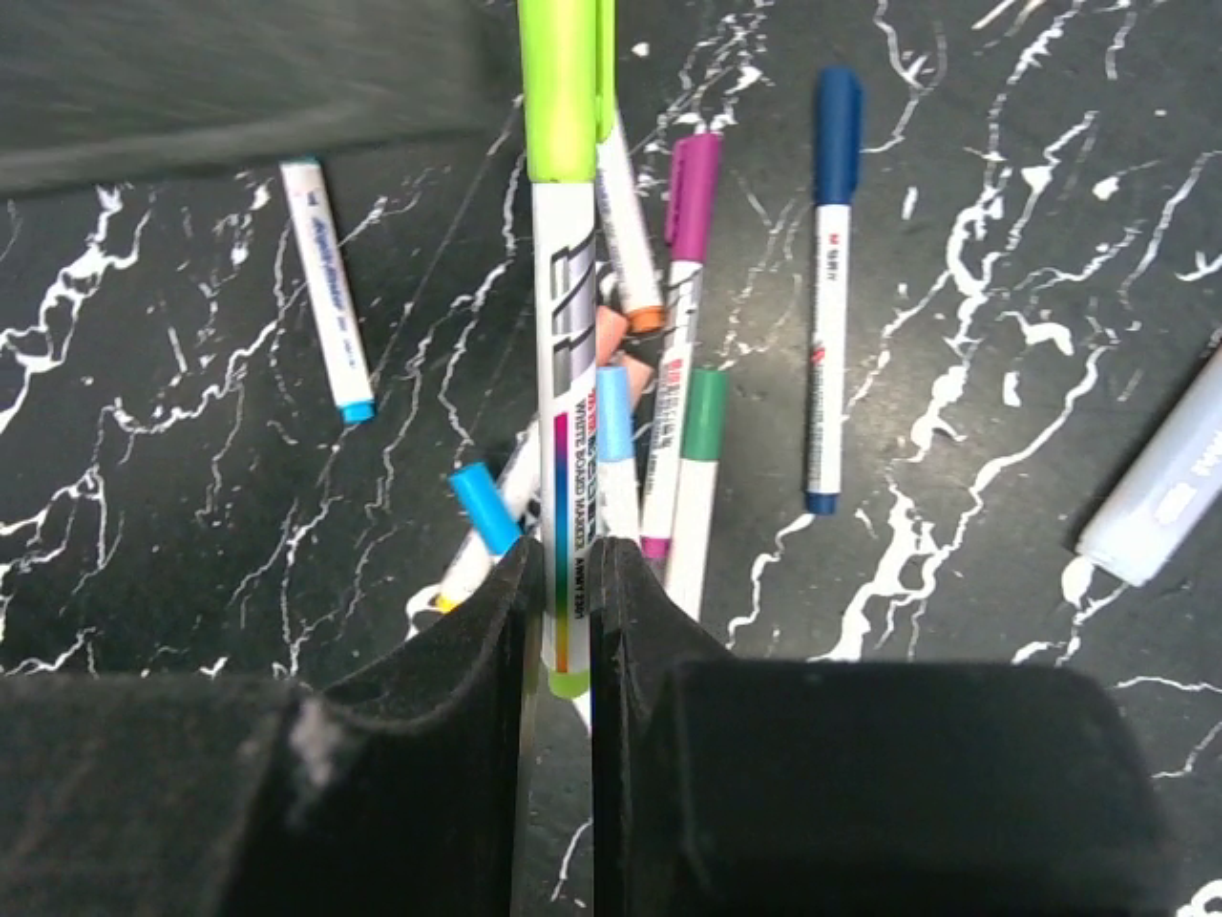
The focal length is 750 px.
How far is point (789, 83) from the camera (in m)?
0.243
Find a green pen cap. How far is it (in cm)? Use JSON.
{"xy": [707, 396], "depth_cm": 24.8}
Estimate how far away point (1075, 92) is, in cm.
23.2
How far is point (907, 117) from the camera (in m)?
0.240
